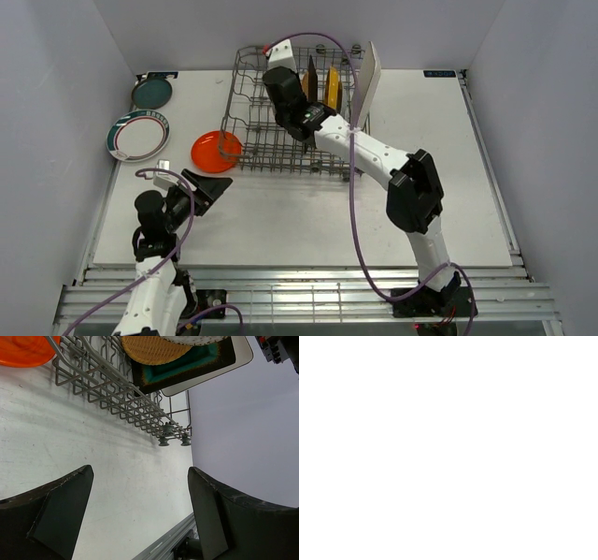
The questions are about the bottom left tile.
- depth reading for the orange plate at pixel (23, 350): 19.4cm
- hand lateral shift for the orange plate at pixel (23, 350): 12.7cm left
